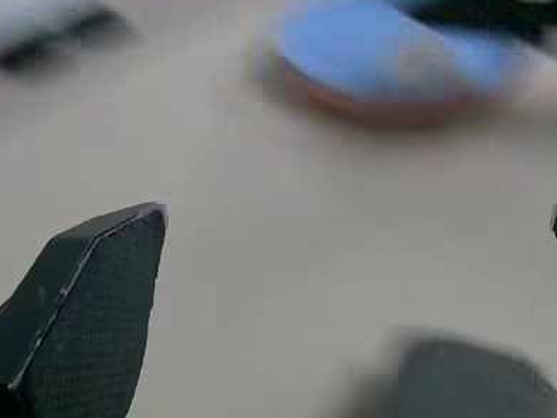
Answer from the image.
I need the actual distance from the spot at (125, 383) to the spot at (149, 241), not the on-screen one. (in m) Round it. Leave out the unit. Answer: 0.02
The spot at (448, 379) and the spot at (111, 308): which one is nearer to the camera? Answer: spot at (111, 308)
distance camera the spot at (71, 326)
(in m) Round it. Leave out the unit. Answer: 0.07
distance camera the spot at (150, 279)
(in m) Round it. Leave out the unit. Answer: 0.10
